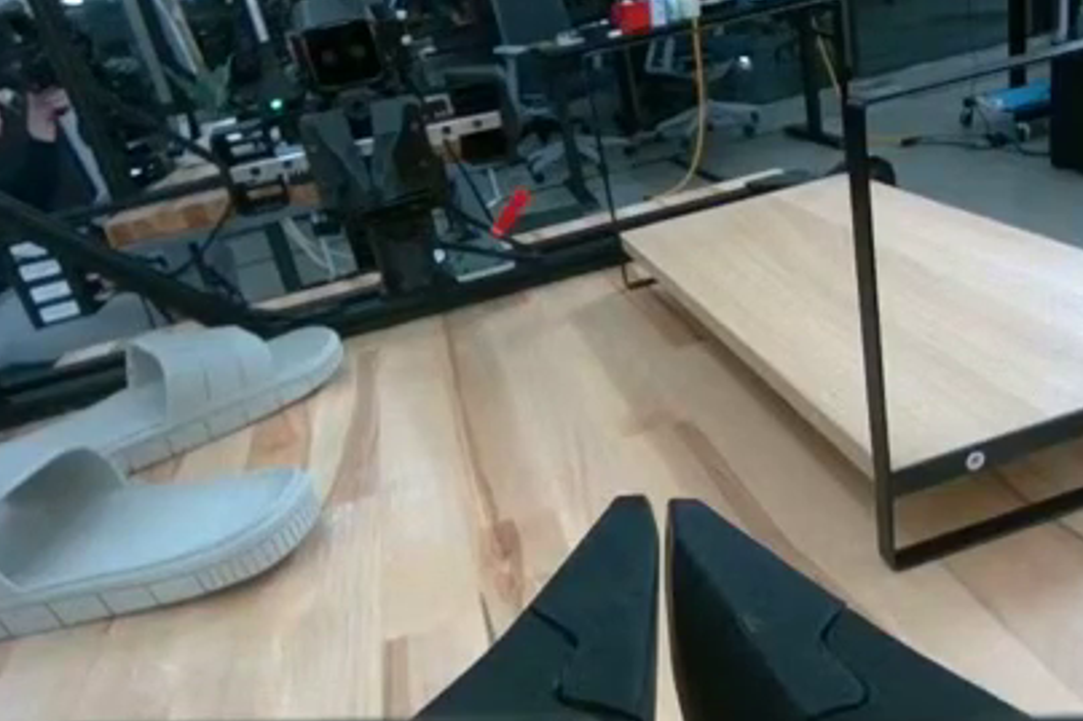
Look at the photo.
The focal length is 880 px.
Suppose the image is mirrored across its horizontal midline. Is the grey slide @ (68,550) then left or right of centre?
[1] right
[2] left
[2]
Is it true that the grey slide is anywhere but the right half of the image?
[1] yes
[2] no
[1]
